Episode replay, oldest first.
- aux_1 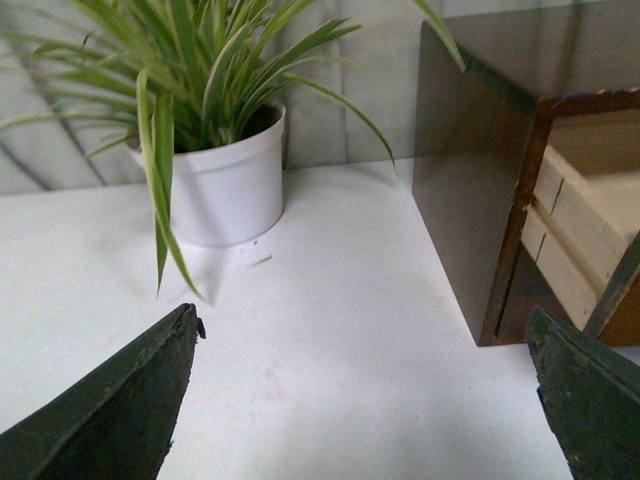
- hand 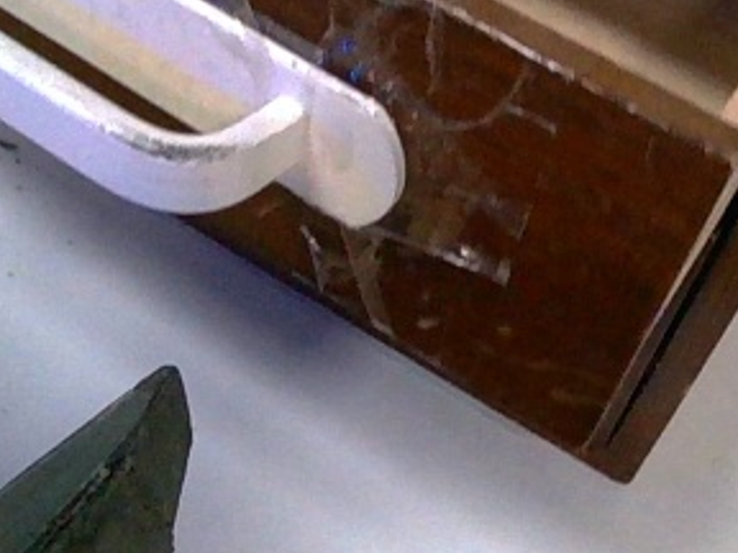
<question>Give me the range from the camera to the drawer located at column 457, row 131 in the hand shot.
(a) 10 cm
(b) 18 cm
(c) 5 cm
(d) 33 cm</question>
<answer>b</answer>
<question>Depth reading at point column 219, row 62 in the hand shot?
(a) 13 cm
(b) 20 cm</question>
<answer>b</answer>
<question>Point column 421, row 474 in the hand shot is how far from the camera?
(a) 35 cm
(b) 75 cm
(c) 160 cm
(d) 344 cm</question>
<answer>a</answer>
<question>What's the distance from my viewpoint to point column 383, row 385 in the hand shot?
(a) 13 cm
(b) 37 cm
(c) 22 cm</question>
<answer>b</answer>
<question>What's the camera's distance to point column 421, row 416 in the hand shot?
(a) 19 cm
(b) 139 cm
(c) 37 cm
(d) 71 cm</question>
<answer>c</answer>
